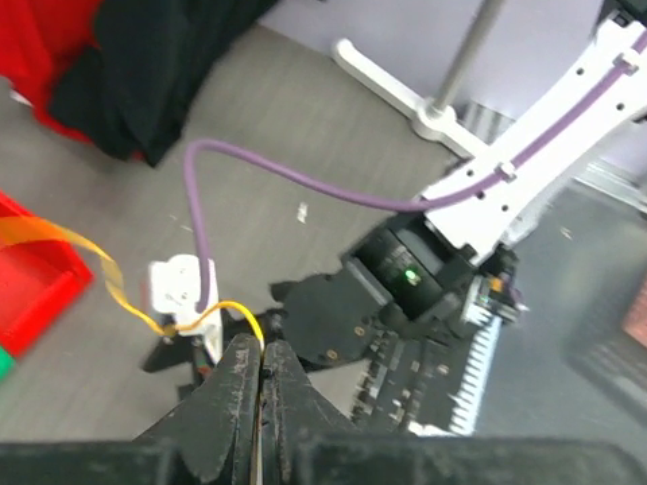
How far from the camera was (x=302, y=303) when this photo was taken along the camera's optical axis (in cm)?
36.4

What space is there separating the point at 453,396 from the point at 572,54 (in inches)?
19.25

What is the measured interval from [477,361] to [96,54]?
0.596m

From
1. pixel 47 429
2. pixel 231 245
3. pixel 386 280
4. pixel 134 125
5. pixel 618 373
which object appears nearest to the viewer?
pixel 386 280

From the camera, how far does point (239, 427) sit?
84 mm

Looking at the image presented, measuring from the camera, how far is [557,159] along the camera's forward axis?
394mm

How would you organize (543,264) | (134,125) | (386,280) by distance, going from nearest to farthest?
(386,280) → (134,125) → (543,264)

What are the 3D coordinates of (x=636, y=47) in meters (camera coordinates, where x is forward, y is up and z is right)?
(0.382, 0.119, 0.191)

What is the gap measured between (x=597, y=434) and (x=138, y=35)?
670mm

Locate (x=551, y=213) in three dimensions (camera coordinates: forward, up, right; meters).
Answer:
(0.873, 0.040, 0.324)

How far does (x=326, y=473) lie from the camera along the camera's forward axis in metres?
0.034

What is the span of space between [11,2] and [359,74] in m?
0.506

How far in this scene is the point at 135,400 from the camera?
0.597 metres

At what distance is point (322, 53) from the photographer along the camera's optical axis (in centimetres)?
92.4

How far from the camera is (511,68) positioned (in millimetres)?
878

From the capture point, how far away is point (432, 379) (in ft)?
2.283

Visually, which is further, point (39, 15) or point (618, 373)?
point (618, 373)

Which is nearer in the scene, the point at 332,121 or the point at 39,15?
the point at 39,15

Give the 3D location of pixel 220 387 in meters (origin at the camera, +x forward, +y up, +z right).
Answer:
(0.102, -0.026, -0.019)

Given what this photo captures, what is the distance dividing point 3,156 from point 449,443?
0.787 m

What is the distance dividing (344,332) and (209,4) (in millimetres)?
374

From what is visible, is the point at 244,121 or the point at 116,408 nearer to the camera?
the point at 116,408

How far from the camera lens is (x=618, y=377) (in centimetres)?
76.3
